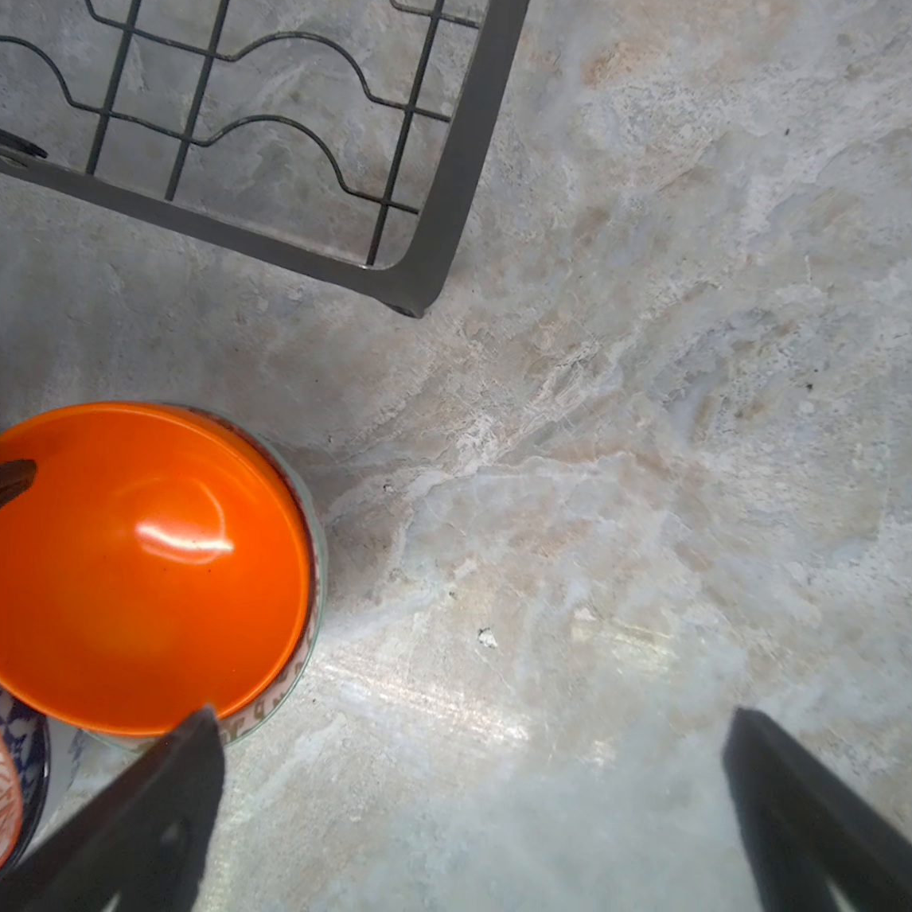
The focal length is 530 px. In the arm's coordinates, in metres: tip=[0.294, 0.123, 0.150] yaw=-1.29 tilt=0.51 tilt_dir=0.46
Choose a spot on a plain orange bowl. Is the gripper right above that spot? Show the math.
Plain orange bowl: pixel (126, 591)
Spot straight below the gripper: (503, 570)
Gap right in the picture ≈ -0.128 m
Gap up in the picture ≈ 0.004 m
Picture right, in the arm's axes = (cos(yaw), sin(yaw)) = (cos(-1.29), sin(-1.29)) = (0.277, -0.961)
Picture up, in the arm's axes = (-sin(yaw), cos(yaw)) = (0.961, 0.277)
Move = gap right × picture right + gap up × picture up = -0.128 × (0.277, -0.961) + 0.004 × (0.961, 0.277) = (-0.032, 0.124) m
New position = tip + move = (0.294, 0.123) + (-0.032, 0.124) = (0.262, 0.247) m
Length of the move = √((-0.032)² + 0.124²) = 0.128 m
Lined up (within 0.02 m)? 0.128 ≥ 0.02, so no
